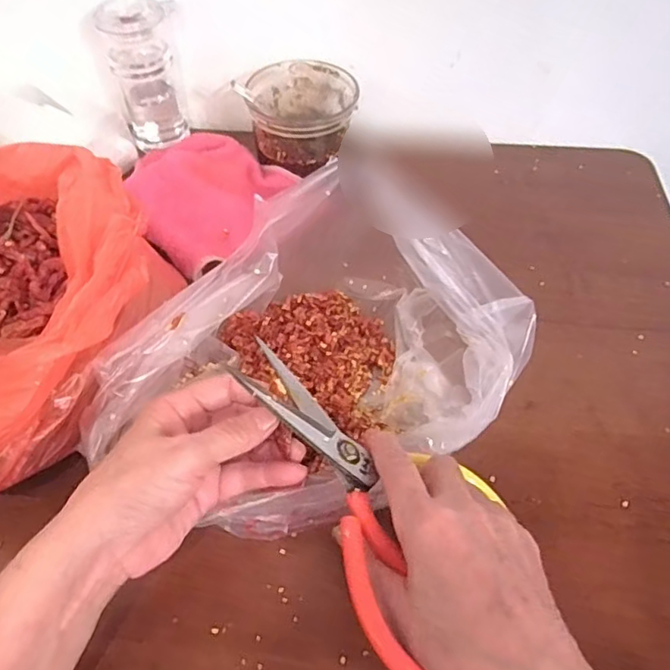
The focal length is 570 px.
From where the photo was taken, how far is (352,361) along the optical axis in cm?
42.2

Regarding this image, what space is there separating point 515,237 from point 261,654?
39.7 cm

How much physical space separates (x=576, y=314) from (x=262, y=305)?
0.830 feet

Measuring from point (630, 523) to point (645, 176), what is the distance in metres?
0.374

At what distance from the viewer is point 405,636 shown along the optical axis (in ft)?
0.830

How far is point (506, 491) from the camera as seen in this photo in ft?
1.237

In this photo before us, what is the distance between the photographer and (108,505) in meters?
0.268

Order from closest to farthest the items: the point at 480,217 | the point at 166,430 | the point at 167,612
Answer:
the point at 166,430, the point at 167,612, the point at 480,217

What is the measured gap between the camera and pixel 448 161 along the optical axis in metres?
0.580

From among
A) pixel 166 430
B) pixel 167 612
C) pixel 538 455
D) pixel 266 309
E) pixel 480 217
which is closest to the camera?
pixel 166 430

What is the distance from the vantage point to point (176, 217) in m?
0.483

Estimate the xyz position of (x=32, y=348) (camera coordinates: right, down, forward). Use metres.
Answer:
(-0.165, 0.007, 0.313)

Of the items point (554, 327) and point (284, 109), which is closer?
point (554, 327)

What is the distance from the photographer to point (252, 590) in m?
0.339

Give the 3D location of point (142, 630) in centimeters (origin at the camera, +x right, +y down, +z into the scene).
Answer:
(-10.9, 16.7, 32.4)

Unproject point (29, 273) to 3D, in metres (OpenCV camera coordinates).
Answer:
(-0.214, -0.043, 0.400)

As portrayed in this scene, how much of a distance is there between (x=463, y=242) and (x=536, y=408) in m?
0.143

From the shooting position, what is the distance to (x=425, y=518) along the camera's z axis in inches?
10.46

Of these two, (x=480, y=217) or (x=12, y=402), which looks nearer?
(x=12, y=402)

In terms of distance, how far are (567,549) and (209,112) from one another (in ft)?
1.742

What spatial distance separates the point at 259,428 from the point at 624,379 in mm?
287

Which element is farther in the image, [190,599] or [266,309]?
[266,309]

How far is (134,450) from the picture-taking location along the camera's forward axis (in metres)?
0.281
